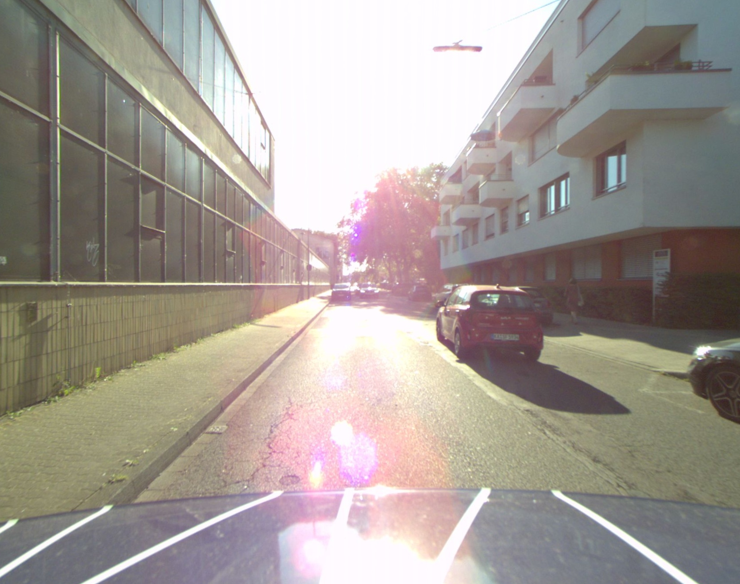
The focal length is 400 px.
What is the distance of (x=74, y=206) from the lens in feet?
16.5

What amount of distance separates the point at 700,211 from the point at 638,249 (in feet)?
9.39

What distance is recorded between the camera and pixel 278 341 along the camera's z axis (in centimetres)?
1055

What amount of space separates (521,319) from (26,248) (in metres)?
8.10

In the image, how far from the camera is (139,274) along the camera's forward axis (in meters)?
6.80

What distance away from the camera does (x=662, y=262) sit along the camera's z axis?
13478 millimetres

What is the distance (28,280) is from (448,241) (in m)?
40.0

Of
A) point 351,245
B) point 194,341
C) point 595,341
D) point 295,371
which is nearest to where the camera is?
point 295,371

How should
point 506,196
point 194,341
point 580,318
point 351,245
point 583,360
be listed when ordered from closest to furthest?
point 194,341, point 583,360, point 580,318, point 506,196, point 351,245

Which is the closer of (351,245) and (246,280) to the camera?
(246,280)

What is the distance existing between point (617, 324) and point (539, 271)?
29.4 feet

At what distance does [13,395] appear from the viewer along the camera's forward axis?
4023 millimetres

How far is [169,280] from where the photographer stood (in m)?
7.92

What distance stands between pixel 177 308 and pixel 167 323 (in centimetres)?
52

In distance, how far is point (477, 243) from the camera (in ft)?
103

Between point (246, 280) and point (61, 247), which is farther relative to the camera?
point (246, 280)

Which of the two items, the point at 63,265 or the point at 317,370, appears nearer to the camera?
the point at 63,265

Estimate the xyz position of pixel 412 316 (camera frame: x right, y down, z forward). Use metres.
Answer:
(2.22, 1.34, 22.12)

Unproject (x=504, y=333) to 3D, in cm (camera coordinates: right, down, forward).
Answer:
(229, 71, 704)

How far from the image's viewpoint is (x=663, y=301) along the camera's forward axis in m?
13.0

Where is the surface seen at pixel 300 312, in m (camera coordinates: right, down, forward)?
(-3.68, 1.05, 20.88)

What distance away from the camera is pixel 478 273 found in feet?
119

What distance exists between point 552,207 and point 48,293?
1935 centimetres
